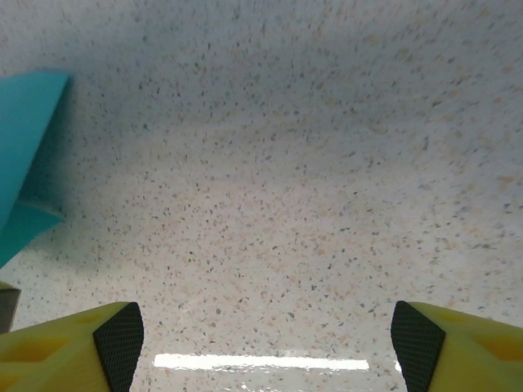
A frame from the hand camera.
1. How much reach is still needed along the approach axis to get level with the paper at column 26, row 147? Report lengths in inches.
Approx. 6.3 in.
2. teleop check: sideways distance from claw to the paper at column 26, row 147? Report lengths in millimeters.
Left: 180 mm.
